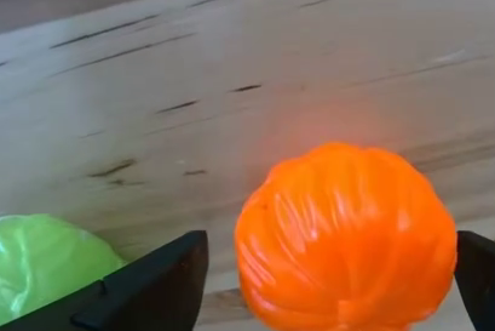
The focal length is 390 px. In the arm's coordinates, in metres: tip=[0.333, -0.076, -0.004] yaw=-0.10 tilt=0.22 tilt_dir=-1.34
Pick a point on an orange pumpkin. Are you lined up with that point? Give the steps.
Orange pumpkin: pixel (346, 232)
Spot straight below the gripper: (339, 251)
Error right in the image ≈ -0.003 m
Error up in the image ≈ 0.026 m
Image right, in the arm's axes = (cos(yaw), sin(yaw)) = (cos(-0.10), sin(-0.10)) = (0.995, -0.100)
Image up, in the arm's axes = (-sin(yaw), cos(yaw)) = (0.100, 0.995)
Move = error right · image right + error up · image up = -0.003 · (0.995, -0.100) + 0.026 · (0.100, 0.995) = (0.000, 0.026) m
Goal = tip + move = (0.333, -0.076) + (0.000, 0.026) = (0.333, -0.050) m
Length of the move = √(0.000² + 0.026²) = 0.026 m
Lined up (within 0.02 m)? 0.026 ≥ 0.02, so no
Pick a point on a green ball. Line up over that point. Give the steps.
Green ball: pixel (22, 260)
Spot straight below the gripper: (339, 251)
Error right in the image ≈ -0.071 m
Error up in the image ≈ 0.017 m, after correcting for the viewing angle (in raw pixels, the point is below the landing spot)
Image right, in the arm's axes = (cos(yaw), sin(yaw)) = (cos(-0.10), sin(-0.10)) = (0.995, -0.100)
Image up, in the arm's axes = (-sin(yaw), cos(yaw)) = (0.100, 0.995)
Move = error right · image right + error up · image up = -0.071 · (0.995, -0.100) + 0.017 · (0.100, 0.995) = (-0.069, 0.024) m
Goal = tip + move = (0.333, -0.076) + (-0.069, 0.024) = (0.264, -0.052) m
Length of the move = √((-0.069)² + 0.024²) = 0.073 m
Lined up before moving (within 0.02 m)? 0.073 ≥ 0.02, so no
